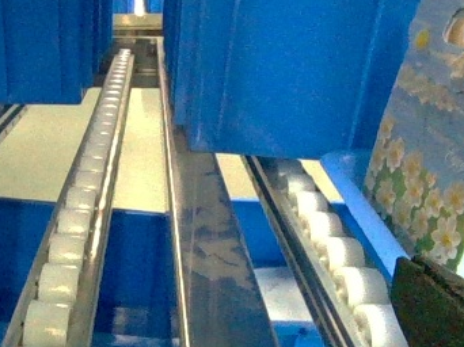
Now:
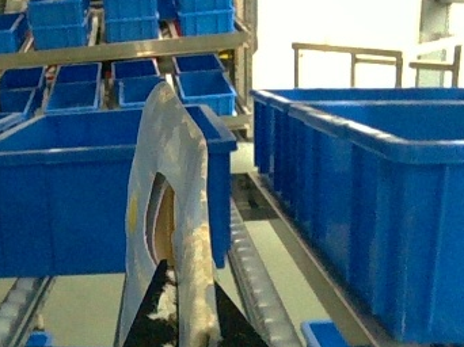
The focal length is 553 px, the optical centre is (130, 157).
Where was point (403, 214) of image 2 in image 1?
[207, 8]
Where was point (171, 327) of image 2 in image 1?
on the gripper
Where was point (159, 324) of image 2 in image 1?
on the gripper
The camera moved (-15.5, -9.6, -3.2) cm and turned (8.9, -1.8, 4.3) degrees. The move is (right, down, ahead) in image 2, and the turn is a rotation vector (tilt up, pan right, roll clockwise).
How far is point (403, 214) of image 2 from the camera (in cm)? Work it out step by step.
Match in image 1: (207, 8)
Lens distortion: small
With the camera's turn undone = (207, 8) rotated by (-8.9, 1.8, -4.3) degrees = (214, 91)
Parallax in x = 214 − 403 = -189 px
Pixels from centre = 214 − 130 = 84 px
Depth = (focal length × move right − pixels from centre × move ahead) ÷ parallax = (553 × (-15.5) − 84 × (-3.2)) ÷ (-189) = (-8571.5 − (-268.8)) ÷ (-189) = -8302.7 ÷ (-189) = 43.9 cm
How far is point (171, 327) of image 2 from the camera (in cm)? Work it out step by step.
Match in image 1: it moves with the camera, so can't triangulate
Depth by eye ≈ 7.7 cm
